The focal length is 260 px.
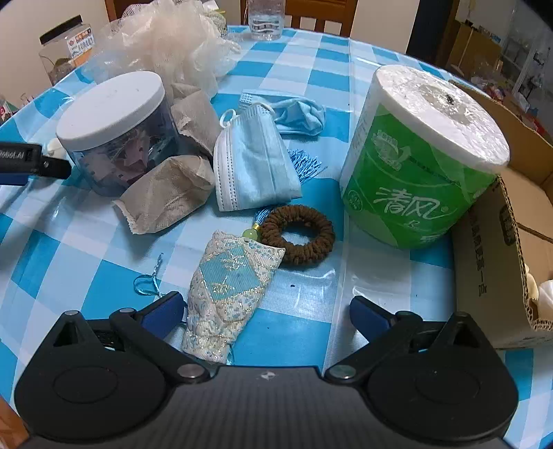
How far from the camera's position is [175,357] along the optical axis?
6.4cm

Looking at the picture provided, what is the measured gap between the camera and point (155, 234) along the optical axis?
172 millimetres

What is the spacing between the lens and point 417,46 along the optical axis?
2324mm

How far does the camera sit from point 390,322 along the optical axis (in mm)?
96

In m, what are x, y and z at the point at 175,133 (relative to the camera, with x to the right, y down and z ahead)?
(-0.083, -0.091, 0.204)

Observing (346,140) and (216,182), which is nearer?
(216,182)

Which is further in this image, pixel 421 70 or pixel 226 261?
pixel 421 70

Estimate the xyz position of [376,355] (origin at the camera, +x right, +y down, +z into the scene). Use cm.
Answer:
(3.2, 3.5, 6.5)

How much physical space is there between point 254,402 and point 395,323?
0.065 metres

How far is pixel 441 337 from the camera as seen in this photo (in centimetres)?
6.7

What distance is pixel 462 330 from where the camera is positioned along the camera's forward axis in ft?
0.241

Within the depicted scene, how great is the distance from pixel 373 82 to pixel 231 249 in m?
0.129

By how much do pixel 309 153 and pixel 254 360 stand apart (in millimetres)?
171

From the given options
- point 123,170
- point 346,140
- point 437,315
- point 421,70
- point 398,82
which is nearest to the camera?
point 398,82

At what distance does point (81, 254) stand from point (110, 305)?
2.12 inches

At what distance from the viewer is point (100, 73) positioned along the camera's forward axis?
0.174 metres

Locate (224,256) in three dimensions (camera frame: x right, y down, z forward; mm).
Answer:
(-25, 12, 147)

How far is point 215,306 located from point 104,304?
85 millimetres

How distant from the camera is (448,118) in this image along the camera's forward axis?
9.9 cm

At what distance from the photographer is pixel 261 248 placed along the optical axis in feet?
0.493

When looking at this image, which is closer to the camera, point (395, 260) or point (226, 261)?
point (226, 261)

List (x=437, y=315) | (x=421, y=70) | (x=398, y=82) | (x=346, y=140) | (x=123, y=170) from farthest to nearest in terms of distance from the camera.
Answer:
1. (x=421, y=70)
2. (x=346, y=140)
3. (x=123, y=170)
4. (x=437, y=315)
5. (x=398, y=82)

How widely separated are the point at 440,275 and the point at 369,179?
0.094 meters
